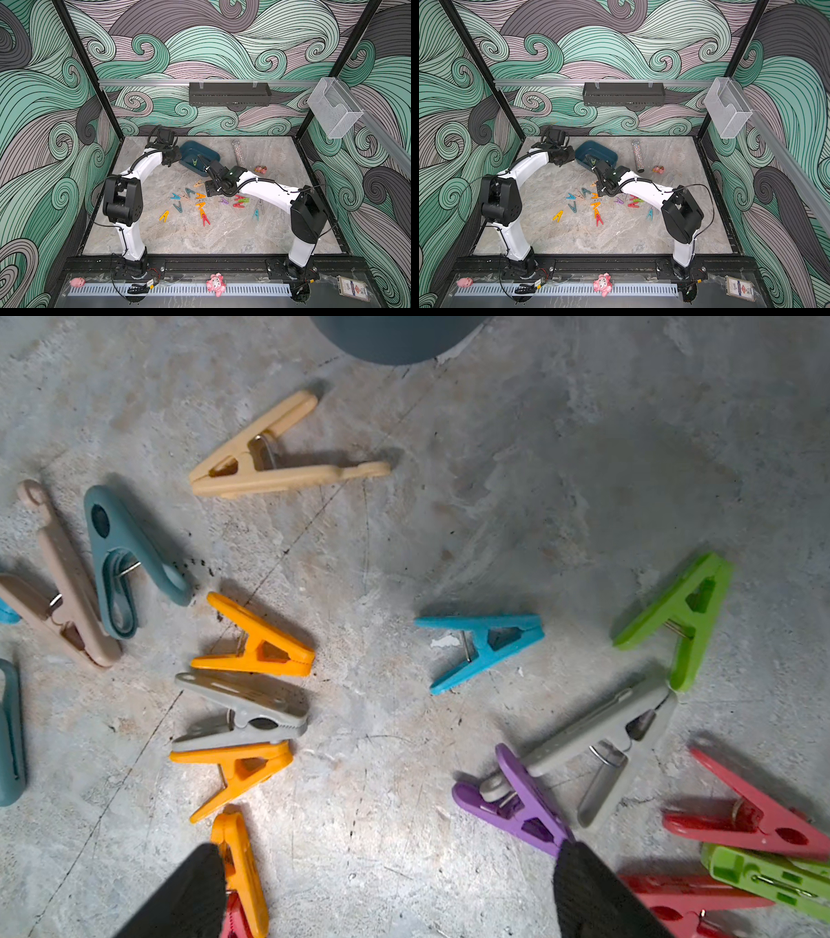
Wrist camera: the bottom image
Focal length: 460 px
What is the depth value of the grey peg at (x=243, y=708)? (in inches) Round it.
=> About 7 inches from the camera.
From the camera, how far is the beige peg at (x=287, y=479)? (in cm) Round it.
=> I'd say 17 centimetres.
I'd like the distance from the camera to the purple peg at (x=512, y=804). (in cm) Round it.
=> Looks like 19 centimetres.
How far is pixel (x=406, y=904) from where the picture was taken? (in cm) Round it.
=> Approximately 20 centimetres.
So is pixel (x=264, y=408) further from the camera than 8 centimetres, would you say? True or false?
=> True.
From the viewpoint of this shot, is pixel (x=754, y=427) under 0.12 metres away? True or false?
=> False.
